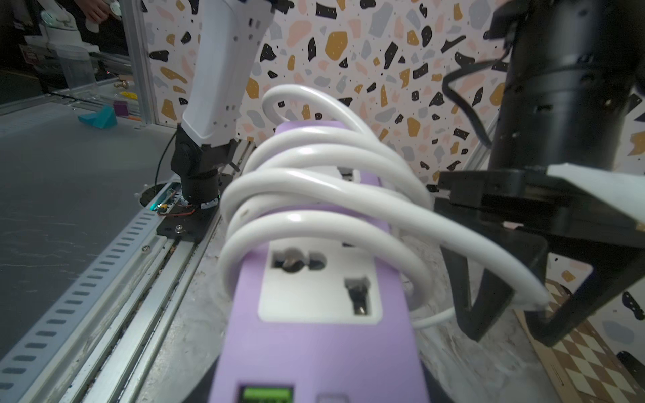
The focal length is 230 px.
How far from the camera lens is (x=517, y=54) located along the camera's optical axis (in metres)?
0.143

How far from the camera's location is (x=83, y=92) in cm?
70.1

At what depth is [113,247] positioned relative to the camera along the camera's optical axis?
33.1cm

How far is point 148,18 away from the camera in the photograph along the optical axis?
541 mm

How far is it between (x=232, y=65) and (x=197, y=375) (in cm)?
33.4

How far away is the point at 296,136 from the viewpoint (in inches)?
3.37

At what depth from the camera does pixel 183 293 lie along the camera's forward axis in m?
0.308

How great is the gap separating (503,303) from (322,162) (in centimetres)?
13.1

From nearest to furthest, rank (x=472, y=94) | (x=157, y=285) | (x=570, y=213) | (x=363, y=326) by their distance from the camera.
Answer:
1. (x=363, y=326)
2. (x=570, y=213)
3. (x=157, y=285)
4. (x=472, y=94)

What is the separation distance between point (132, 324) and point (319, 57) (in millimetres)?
640

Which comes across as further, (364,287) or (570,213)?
(570,213)

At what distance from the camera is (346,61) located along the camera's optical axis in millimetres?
614

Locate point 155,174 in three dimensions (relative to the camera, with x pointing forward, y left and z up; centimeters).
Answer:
(47.7, 34.5, 5.0)

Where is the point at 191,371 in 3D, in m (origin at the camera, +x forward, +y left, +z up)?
(0.245, 0.137, -0.174)

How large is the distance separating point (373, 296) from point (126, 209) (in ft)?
1.563

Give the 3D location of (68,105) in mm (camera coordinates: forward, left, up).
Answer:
(616, 686, 242)

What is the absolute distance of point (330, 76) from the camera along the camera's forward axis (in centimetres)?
63.0

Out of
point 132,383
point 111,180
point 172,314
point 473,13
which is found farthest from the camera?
point 473,13

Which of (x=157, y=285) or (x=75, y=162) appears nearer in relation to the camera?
(x=157, y=285)

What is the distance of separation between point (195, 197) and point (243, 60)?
24.1 cm

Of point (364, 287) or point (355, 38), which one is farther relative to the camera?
point (355, 38)

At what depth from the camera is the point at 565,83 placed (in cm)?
12.0

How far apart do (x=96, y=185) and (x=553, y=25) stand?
61.4 centimetres
